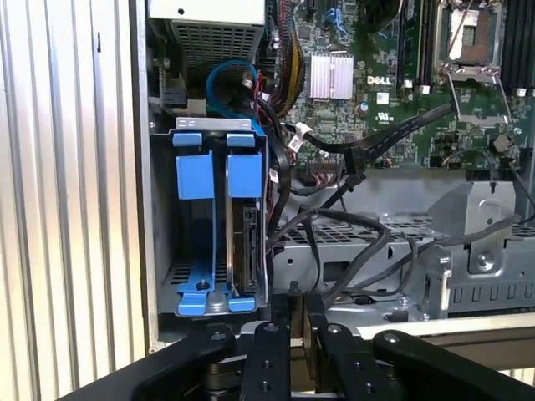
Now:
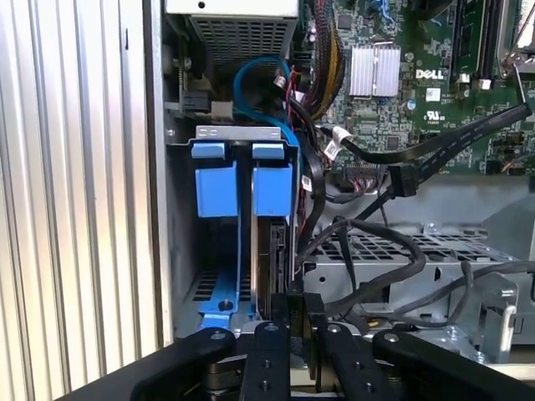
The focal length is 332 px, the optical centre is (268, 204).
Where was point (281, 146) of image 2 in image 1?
[252, 135]
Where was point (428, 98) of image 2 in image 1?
[378, 101]
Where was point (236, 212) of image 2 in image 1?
[213, 195]
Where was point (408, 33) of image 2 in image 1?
[359, 44]
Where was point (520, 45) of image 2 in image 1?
[452, 57]
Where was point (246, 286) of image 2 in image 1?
[221, 267]
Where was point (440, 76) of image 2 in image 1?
[387, 82]
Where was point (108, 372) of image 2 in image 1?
[81, 370]
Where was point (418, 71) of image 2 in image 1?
[369, 77]
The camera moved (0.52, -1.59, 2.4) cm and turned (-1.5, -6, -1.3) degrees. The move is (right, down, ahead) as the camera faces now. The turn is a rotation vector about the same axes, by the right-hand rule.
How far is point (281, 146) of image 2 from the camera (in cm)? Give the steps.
In image 1: (252, 135)
Lens distortion: small
Corrected for the turn = (252, 135) rotated by (1.5, 6, 1.3) degrees = (288, 126)
Shift in y = 126 - 146 = -20 px
Pixels from centre = 126 - 204 = -78 px
Depth = (focal length * move down - pixels from centre * move ahead) / shift = (332 * (-1.59) - (-78) * 2.4) / (-20) = (-527.88 - (-187.2)) / (-20) = -340.68 / (-20) = 17.0 cm
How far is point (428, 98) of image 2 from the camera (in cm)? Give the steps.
In image 1: (378, 101)
Lens distortion: small
Corrected for the turn = (378, 101) rotated by (1.5, 6, 1.3) degrees = (422, 90)
Shift in y = 90 - 98 = -8 px, too small to triangulate
Depth ≈ 30.6 cm
